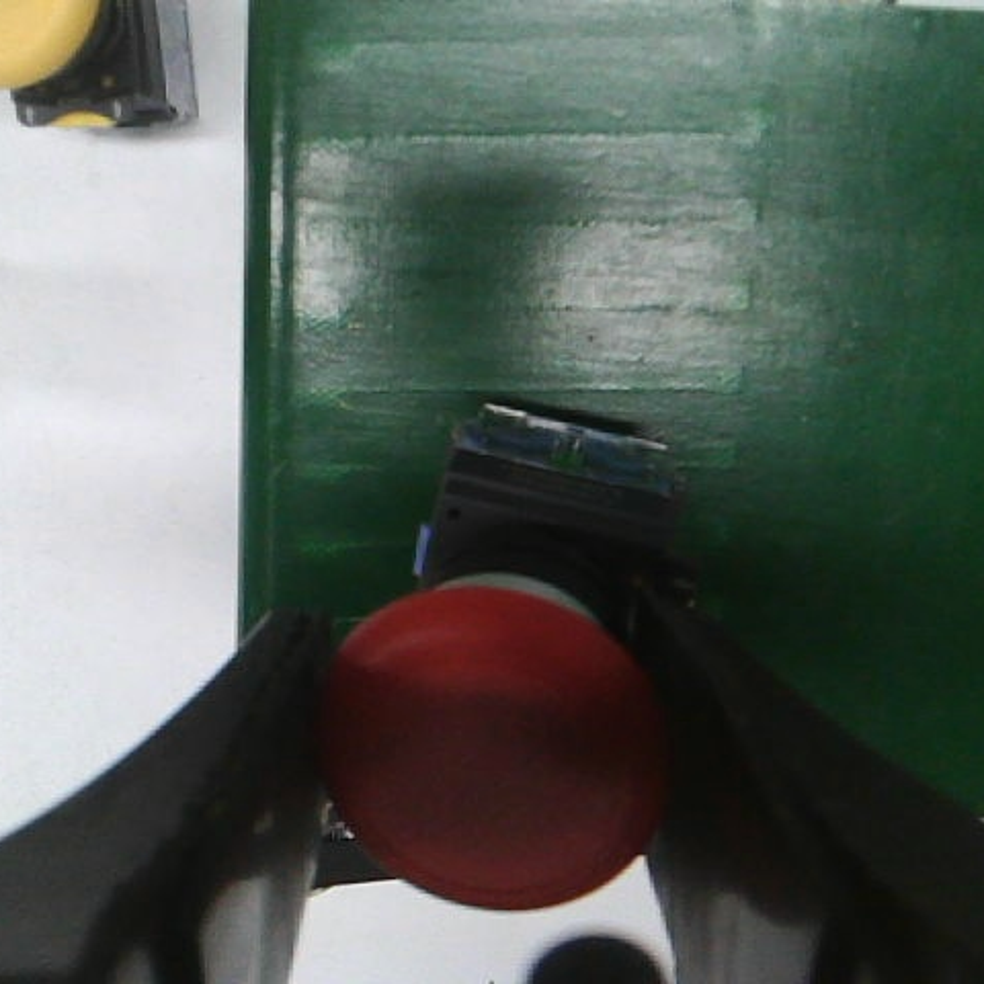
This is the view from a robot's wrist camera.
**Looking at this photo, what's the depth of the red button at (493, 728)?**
About 11 cm

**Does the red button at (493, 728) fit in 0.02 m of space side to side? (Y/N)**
N

